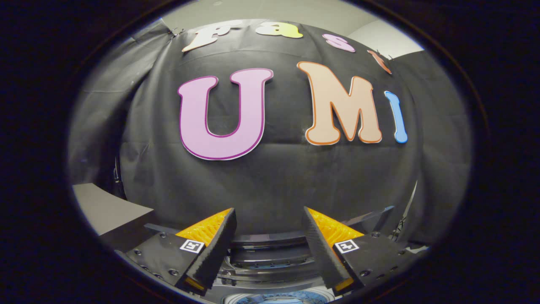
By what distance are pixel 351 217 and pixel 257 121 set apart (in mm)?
475

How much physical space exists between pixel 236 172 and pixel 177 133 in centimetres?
22.5

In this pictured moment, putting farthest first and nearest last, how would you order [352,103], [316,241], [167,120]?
[352,103] → [167,120] → [316,241]

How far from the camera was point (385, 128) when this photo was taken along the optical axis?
15.72 inches

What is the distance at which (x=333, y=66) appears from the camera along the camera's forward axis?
0.371 m

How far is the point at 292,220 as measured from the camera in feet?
1.205

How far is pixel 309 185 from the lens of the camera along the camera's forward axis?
1.205 feet

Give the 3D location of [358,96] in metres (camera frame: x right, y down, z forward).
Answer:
(0.307, -0.249, 0.375)

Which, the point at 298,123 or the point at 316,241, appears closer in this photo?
the point at 316,241

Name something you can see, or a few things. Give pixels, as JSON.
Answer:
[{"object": "washing machine", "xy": [270, 257]}]

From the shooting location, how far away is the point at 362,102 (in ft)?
1.236

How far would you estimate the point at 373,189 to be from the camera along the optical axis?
0.393 m

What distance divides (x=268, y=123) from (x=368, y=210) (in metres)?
0.501

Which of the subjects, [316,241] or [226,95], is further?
[226,95]

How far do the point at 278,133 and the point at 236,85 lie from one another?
210mm

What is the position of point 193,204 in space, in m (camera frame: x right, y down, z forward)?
(-0.234, 0.161, 0.342)

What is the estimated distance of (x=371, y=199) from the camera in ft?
1.289

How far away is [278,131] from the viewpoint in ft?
1.162
